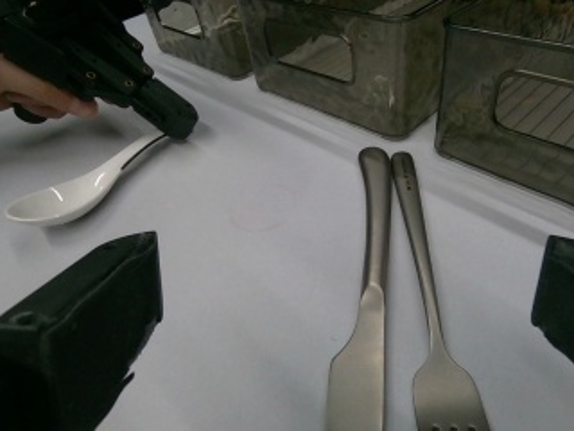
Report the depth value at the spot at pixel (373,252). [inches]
Roughly 7.3 inches from the viewpoint.
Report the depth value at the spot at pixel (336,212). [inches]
Roughly 8.4 inches from the viewpoint.
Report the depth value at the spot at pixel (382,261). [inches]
Roughly 7.1 inches from the viewpoint.
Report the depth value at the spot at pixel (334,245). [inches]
Roughly 7.8 inches from the viewpoint.
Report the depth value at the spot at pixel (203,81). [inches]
Roughly 14.4 inches from the viewpoint.
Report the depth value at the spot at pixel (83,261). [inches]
Roughly 3.0 inches from the viewpoint.
